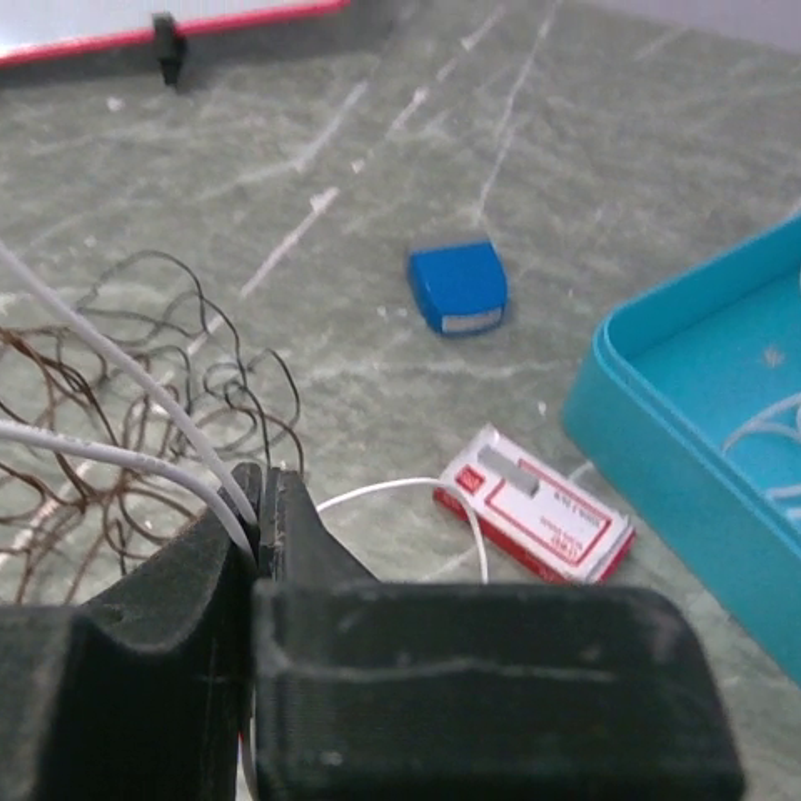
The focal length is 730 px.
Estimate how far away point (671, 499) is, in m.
0.278
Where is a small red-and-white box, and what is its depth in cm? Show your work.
Location: (546, 521)
Opposite edges: (454, 459), (614, 568)
Span in the image = sqrt((614 - 454)^2 + (568 - 459)^2) = 194 px
Real span: about 7.3 cm
Distance from the camera = focal length * real span / span in the image = 730 * 7.3 / 194 = 27.5 cm
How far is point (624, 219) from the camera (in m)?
0.401
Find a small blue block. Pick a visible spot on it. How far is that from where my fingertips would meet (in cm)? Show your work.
Where the fingertips would meet: at (268, 488), depth: about 14.9 cm
Small blue block: at (458, 271), depth: about 35.6 cm
Forward = object depth - fingertip depth = 35.6 - 14.9 = 20.7 cm
Right of the fingertips: about 8.5 cm
Down from the fingertips: about -8.1 cm
Total distance = sqrt(forward^2 + right^2 + down^2) = sqrt(20.7^2 + 8.5^2 + (-8.1)^2) = 23.8 cm
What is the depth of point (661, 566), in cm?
28.7
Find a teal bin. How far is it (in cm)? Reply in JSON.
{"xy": [713, 346], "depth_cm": 34.4}
